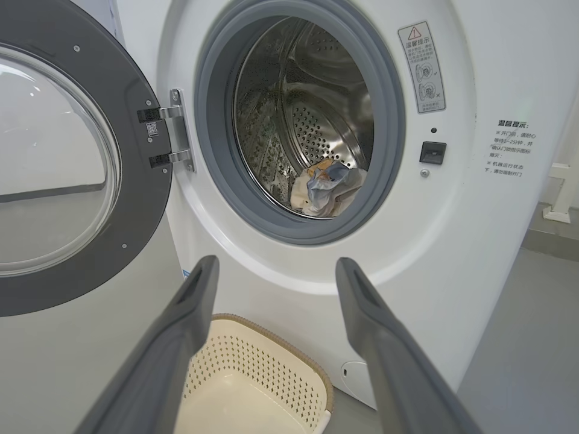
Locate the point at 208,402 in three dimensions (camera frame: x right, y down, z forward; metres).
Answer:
(-0.146, 0.340, 0.523)

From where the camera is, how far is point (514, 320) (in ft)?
2.27

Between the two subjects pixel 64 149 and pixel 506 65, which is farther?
pixel 64 149

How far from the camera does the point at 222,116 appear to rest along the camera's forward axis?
47.7 centimetres

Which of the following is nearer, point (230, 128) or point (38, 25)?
point (38, 25)

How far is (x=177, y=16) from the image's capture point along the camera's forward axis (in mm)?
390

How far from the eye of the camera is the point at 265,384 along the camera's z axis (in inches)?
20.96

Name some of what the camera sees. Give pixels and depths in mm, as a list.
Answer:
- clothes [325,189]: 525 mm
- basket [256,368]: 535 mm
- door [2,157]: 323 mm

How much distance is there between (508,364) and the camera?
59.1 centimetres

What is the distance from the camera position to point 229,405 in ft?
1.71

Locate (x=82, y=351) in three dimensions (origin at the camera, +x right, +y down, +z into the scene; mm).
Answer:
(-463, 302, 618)

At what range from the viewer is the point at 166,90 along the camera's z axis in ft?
1.51

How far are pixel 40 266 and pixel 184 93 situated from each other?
13.33 inches

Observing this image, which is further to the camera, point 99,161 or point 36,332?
point 36,332

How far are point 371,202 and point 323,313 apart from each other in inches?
7.99

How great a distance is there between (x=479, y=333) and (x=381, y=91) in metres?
0.28

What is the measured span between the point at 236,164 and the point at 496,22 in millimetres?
395

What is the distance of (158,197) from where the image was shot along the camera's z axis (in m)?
0.49
